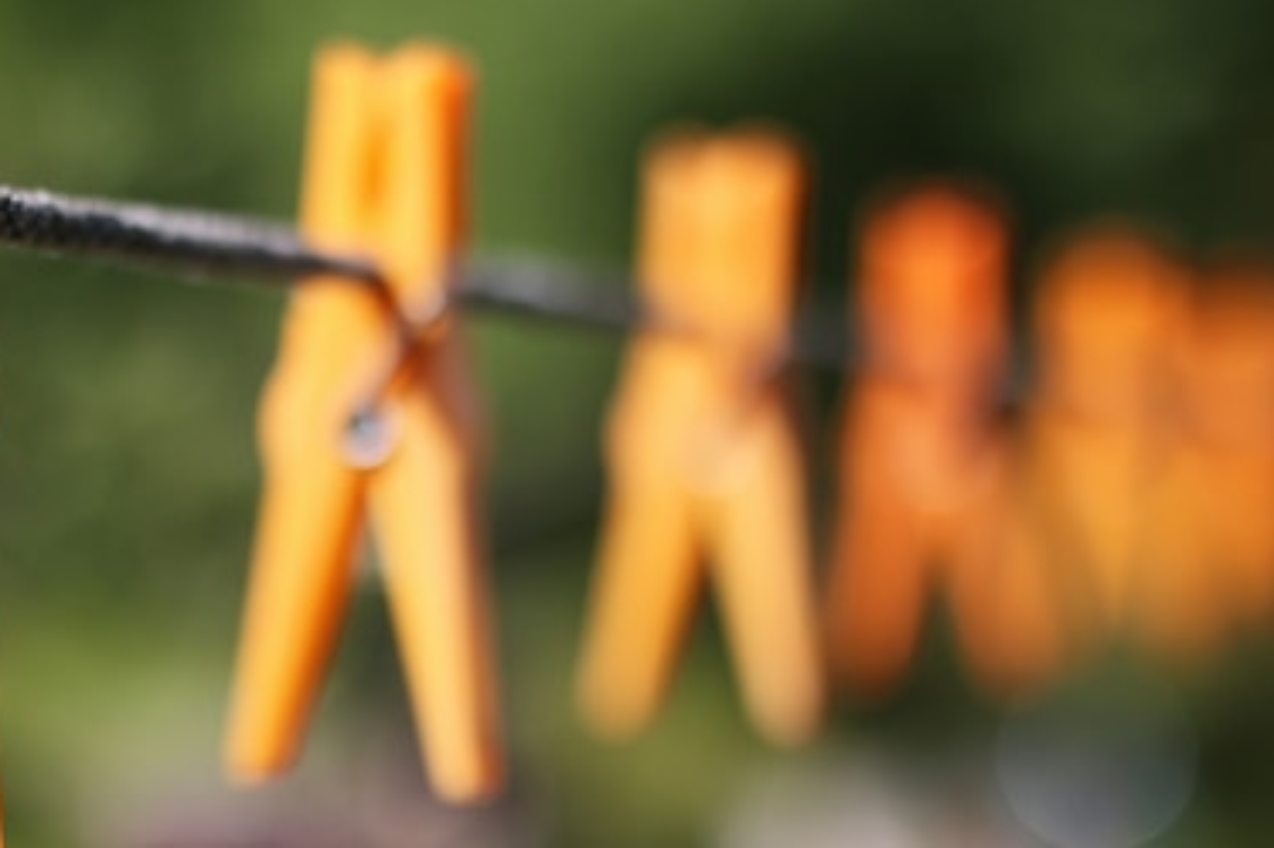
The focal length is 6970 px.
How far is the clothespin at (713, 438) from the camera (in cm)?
74.4
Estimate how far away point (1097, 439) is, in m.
0.93
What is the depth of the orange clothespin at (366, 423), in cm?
65.4
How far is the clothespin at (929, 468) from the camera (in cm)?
84.3
